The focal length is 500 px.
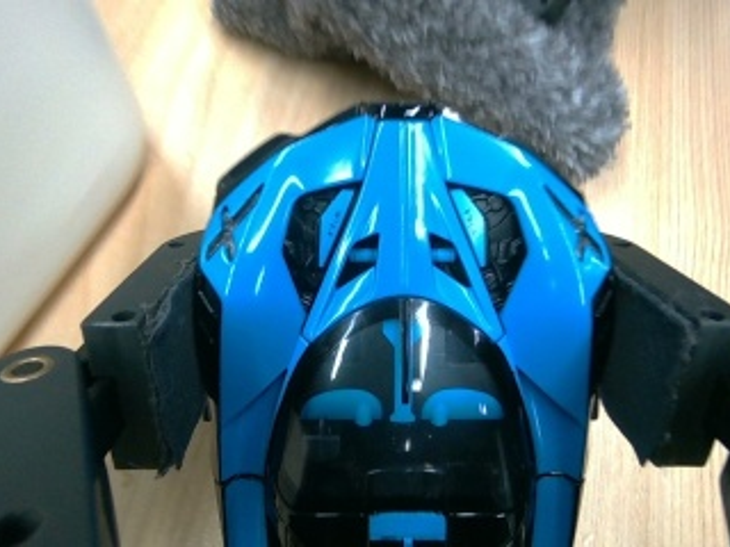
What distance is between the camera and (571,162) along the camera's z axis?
16.4 centimetres

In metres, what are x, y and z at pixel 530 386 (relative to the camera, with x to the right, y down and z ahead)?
(0.026, 0.018, 0.079)

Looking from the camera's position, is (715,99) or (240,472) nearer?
(240,472)

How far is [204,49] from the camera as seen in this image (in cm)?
19.7

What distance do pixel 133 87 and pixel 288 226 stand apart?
14.9cm

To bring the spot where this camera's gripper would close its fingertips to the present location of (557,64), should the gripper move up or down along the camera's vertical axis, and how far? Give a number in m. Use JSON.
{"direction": "up", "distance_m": 0.068}

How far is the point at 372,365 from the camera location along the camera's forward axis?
2.99 inches

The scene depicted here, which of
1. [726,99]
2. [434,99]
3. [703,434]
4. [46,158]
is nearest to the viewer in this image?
[703,434]

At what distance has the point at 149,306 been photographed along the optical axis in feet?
0.24

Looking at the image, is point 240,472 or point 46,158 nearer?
point 240,472

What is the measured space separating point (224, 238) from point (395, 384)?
36 millimetres

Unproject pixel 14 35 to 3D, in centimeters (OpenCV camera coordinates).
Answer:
(-7.9, -5.4, 11.0)

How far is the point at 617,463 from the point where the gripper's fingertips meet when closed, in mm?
91

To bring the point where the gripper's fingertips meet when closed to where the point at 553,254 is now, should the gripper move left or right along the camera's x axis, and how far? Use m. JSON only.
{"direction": "right", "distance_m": 0.021}

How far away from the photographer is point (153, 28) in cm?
20.0

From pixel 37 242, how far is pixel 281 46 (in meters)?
0.11

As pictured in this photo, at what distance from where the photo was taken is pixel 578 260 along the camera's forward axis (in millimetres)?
78

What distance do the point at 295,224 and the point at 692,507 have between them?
0.14m

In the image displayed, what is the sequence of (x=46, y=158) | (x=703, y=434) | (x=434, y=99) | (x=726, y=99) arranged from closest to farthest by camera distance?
(x=703, y=434), (x=46, y=158), (x=434, y=99), (x=726, y=99)

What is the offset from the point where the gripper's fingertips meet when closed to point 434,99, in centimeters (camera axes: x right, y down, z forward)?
(1.5, -6.1, 5.6)

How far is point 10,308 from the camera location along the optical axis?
0.14 m

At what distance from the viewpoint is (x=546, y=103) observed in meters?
0.16

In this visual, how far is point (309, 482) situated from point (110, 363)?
0.115ft

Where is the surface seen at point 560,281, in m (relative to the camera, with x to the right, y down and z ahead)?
(0.030, 0.001, 0.077)

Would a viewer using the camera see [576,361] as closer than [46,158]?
Yes

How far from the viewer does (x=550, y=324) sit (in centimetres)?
7.8
